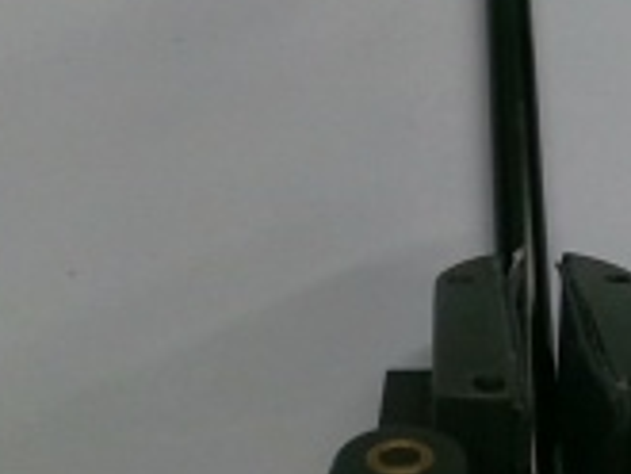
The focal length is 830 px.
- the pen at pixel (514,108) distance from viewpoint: 5.0 in
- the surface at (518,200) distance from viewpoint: 4.7 in
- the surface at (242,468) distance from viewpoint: 4.3 in
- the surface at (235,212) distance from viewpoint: 4.9 in
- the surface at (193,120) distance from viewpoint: 5.2 in
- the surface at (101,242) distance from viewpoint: 4.9 in
